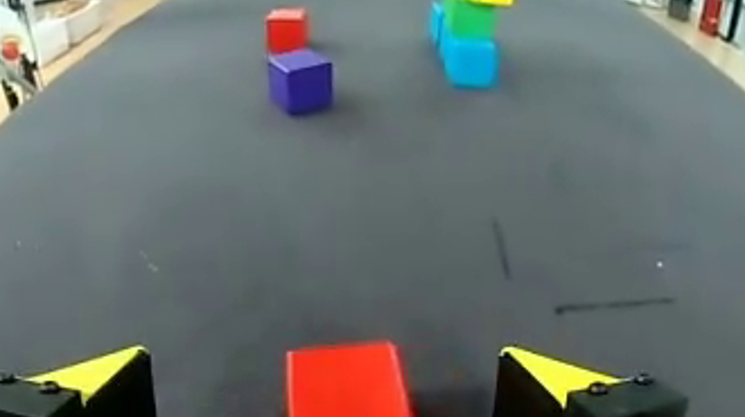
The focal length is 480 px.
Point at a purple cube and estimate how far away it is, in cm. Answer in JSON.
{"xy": [299, 75], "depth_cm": 27.5}
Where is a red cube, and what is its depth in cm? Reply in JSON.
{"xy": [351, 409], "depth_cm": 10.4}
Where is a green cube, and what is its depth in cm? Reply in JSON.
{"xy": [466, 19], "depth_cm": 31.2}
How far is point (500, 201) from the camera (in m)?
0.217
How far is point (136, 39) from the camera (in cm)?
43.6
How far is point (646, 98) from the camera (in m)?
0.320
